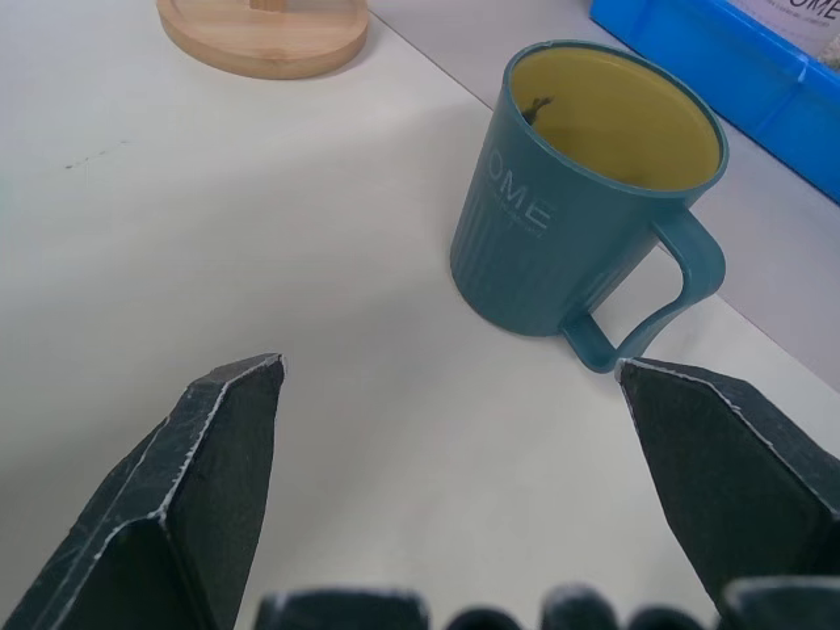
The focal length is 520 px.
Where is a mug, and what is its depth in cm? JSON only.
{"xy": [582, 211], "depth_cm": 16.5}
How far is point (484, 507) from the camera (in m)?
0.187
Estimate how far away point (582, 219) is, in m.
0.167
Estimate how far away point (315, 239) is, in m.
0.240
